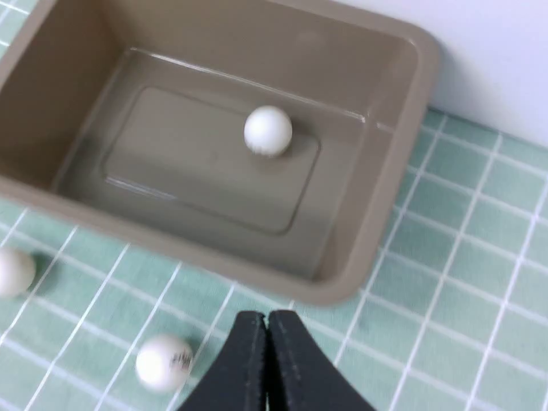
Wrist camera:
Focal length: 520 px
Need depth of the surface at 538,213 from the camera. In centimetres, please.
Looking through the camera, the surface at 538,213 is about 43.9cm away.
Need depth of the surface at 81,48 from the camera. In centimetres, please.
Looking through the camera, the surface at 81,48 is about 43.6cm away.
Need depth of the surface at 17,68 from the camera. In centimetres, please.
Looking through the camera, the surface at 17,68 is about 38.6cm away.
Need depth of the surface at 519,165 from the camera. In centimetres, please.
Looking through the camera, the surface at 519,165 is about 45.5cm away.
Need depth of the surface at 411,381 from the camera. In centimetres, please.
Looking through the camera, the surface at 411,381 is about 38.8cm away.
